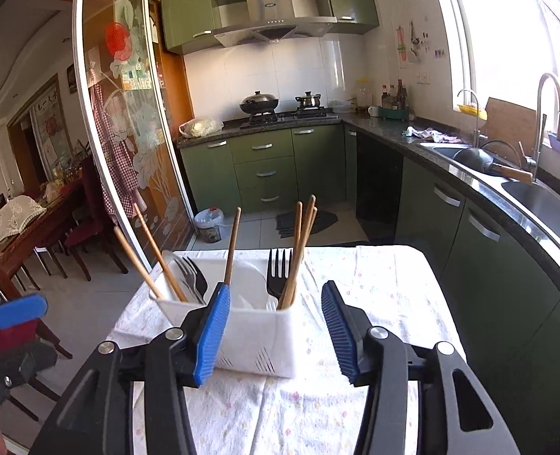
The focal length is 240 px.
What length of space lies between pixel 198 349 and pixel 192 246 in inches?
74.06

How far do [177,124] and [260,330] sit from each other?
6.429 feet

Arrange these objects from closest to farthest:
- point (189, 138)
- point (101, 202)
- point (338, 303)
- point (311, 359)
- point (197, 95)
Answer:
point (338, 303)
point (311, 359)
point (101, 202)
point (189, 138)
point (197, 95)

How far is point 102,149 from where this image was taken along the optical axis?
83.6 cm

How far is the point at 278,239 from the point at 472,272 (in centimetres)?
140.4

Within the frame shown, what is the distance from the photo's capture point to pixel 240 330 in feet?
0.63

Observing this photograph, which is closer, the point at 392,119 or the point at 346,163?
the point at 392,119

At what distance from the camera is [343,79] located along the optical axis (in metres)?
1.88

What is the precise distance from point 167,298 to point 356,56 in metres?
2.46

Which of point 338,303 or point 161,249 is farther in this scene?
point 161,249

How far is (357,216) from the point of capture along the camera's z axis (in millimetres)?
1690

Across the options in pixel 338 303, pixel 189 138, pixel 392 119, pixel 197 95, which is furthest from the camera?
pixel 197 95

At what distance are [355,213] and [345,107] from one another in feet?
3.34

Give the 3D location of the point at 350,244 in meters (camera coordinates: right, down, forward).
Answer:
(0.488, 0.117, 1.587)

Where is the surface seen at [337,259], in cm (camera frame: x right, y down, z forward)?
(11.1, 6.2, 44.2)

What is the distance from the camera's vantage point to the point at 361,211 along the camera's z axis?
5.223 feet

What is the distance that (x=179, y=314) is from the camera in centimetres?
19.4

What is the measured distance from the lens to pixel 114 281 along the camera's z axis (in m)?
1.54

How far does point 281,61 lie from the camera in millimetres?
1778

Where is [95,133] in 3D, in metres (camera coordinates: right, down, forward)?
(-0.807, -0.423, 0.740)

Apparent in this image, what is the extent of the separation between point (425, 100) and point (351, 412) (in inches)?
69.73

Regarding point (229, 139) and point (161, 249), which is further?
point (229, 139)

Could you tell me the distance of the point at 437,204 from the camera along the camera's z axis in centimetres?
66.1
